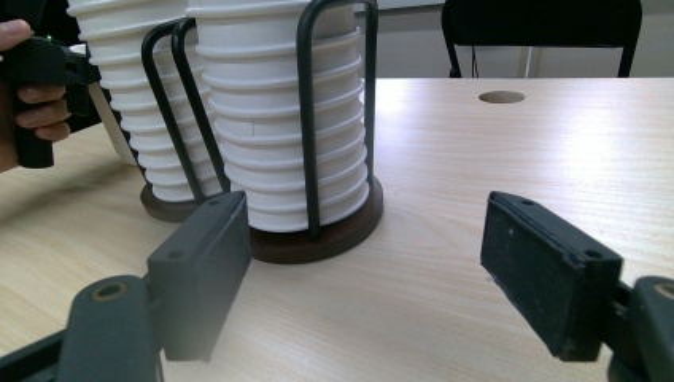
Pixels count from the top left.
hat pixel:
hat not found
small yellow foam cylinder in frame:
no
